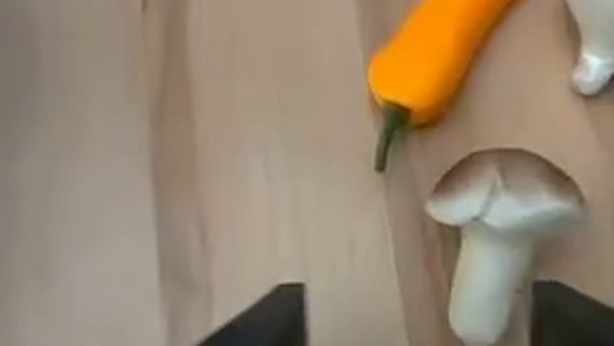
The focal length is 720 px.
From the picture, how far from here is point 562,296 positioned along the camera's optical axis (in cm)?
9.6

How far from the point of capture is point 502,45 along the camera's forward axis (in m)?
0.16

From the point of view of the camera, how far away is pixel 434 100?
0.14 meters

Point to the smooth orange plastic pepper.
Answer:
[454,25]

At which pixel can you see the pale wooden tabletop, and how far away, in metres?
[82,131], 0.153 metres

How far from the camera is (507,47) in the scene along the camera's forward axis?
6.18 inches

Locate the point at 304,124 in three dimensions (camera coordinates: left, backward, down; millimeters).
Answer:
(0, -152, -10)

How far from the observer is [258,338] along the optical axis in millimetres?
85

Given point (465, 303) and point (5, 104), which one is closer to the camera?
point (465, 303)

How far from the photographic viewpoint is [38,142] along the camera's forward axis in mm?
152

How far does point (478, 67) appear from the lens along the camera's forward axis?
15.6 centimetres

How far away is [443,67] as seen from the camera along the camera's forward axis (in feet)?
0.47

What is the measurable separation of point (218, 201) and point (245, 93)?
25mm

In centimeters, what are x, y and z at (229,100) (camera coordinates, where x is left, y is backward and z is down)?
(1.6, -15.4, -1.5)

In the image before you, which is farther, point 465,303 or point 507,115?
point 507,115

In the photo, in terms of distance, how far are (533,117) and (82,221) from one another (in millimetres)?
96

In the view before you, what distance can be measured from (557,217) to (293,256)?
0.170 ft

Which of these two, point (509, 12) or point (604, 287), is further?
point (509, 12)

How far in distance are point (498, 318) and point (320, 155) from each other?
49mm
